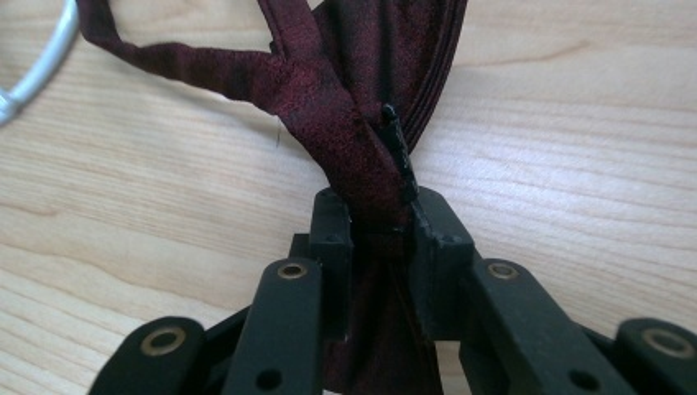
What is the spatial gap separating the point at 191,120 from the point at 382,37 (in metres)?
0.082

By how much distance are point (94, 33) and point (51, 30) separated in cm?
2.6

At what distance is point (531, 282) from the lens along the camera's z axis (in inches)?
2.63

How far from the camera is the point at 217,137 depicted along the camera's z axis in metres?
0.135

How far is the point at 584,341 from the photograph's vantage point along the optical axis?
5.2 cm

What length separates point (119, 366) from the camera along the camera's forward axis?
0.166ft

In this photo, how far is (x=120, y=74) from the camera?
0.478ft

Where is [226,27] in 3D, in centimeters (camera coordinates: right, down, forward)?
(-4.8, -6.7, 14.0)

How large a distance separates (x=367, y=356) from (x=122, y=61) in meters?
0.148

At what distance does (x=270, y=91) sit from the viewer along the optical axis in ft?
0.316

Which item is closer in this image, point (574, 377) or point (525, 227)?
point (574, 377)

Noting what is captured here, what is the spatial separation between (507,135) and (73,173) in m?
0.167

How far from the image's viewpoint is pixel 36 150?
0.488 ft

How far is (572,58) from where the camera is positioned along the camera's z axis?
0.386 ft

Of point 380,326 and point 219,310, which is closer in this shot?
point 380,326

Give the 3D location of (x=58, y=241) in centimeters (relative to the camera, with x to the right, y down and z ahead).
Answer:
(-11.6, 1.8, 14.2)

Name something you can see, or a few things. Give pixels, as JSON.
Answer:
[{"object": "bow tie", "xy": [354, 155]}]

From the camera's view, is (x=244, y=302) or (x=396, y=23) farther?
(x=244, y=302)
